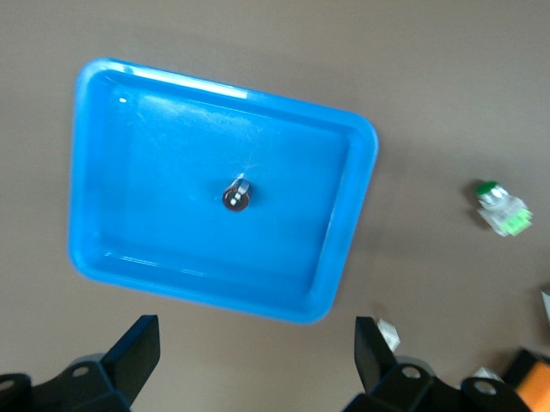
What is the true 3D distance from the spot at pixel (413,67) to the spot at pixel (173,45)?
10.5 inches
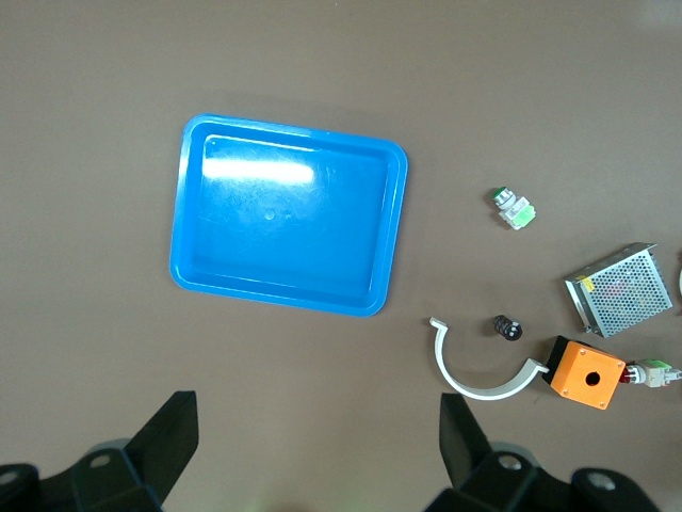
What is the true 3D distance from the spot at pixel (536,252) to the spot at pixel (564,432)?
11.9 inches
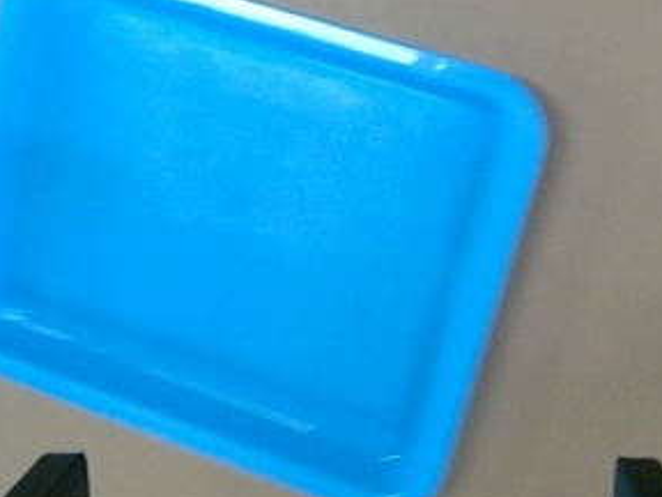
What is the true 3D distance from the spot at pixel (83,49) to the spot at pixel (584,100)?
11.9 inches
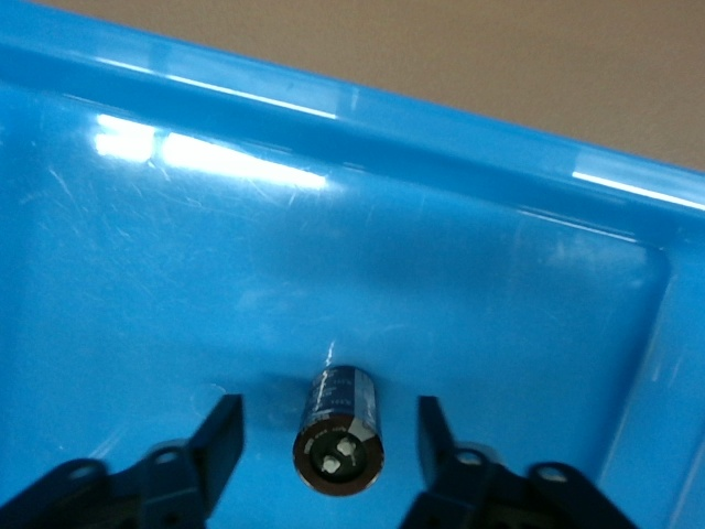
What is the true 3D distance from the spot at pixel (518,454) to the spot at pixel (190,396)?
5.6 inches
